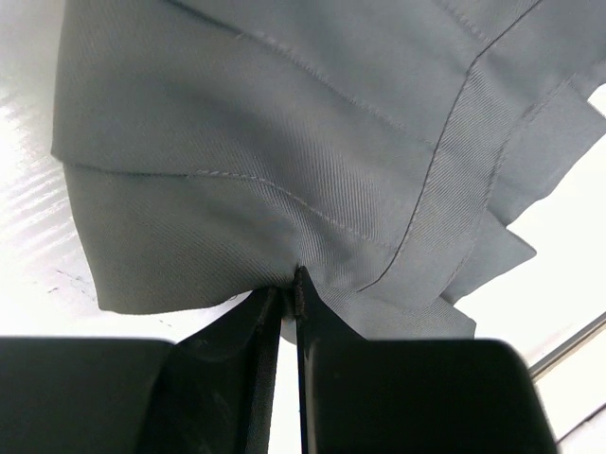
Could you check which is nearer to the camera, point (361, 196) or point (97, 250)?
point (97, 250)
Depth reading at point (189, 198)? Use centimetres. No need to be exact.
12
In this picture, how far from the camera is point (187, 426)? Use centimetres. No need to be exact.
4
